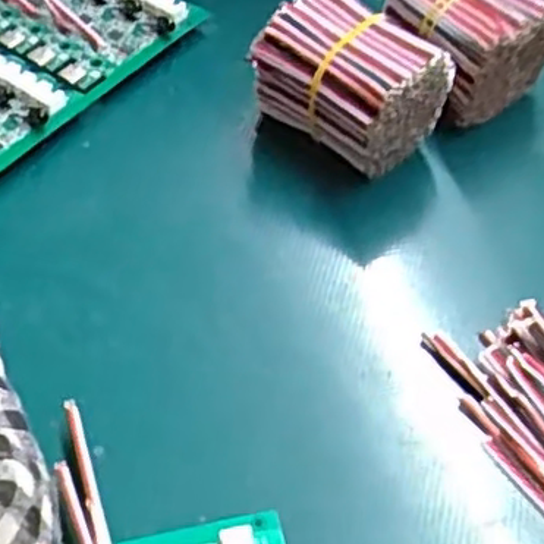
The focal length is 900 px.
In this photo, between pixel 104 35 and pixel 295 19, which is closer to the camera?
pixel 295 19

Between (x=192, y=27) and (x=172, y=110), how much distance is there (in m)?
0.039

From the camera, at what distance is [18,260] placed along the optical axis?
0.911 ft

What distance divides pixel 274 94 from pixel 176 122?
0.041 meters

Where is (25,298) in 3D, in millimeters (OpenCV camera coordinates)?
(-74, 8, 268)

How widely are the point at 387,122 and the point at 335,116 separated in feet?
0.056

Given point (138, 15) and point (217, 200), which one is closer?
point (217, 200)

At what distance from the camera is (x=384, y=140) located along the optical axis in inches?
10.74

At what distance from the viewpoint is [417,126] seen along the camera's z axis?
0.286 m

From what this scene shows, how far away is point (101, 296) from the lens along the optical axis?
0.885ft

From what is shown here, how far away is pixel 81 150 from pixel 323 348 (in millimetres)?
113

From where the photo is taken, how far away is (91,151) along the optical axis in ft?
1.001

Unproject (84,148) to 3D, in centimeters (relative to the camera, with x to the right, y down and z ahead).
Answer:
(-6.4, -4.2, 30.6)

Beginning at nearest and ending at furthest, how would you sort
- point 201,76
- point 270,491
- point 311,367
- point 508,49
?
point 270,491, point 311,367, point 508,49, point 201,76

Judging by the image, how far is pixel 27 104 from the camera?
0.987ft

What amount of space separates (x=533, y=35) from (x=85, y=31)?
15.7cm

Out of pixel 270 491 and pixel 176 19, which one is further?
pixel 176 19

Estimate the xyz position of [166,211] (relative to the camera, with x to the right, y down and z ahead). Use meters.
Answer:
(-0.034, -0.020, 0.291)

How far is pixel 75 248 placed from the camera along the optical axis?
28.1 cm

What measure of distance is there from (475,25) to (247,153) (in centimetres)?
8.4

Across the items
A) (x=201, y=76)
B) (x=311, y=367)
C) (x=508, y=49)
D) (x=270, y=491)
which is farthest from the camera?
(x=201, y=76)

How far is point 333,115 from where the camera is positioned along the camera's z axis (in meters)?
0.274

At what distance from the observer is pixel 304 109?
0.927 ft
